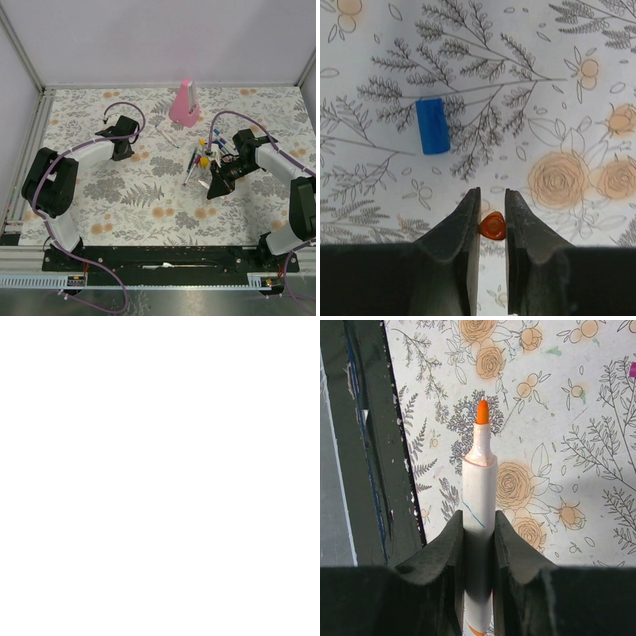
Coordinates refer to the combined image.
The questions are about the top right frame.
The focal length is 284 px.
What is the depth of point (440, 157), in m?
0.17
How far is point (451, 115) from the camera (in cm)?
16.9
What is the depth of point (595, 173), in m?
0.18
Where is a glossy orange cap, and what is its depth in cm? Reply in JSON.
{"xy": [492, 227], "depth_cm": 12.1}
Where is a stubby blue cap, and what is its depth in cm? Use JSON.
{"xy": [432, 125], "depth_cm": 15.7}
